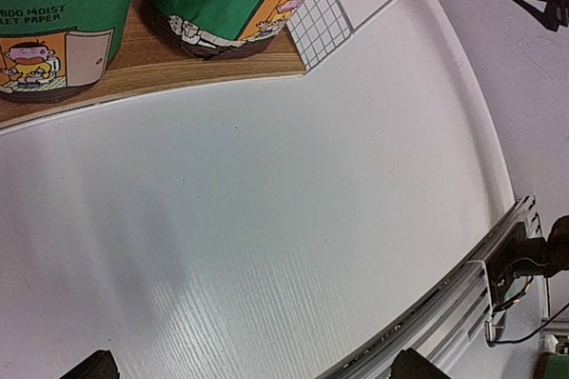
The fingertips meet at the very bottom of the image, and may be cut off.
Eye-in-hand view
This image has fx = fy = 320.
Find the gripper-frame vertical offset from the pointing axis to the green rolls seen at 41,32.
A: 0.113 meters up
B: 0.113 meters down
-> A
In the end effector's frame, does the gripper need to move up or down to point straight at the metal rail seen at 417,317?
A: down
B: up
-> A
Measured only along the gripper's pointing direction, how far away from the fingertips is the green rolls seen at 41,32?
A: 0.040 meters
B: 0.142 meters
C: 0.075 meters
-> C
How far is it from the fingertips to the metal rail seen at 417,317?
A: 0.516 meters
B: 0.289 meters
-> B
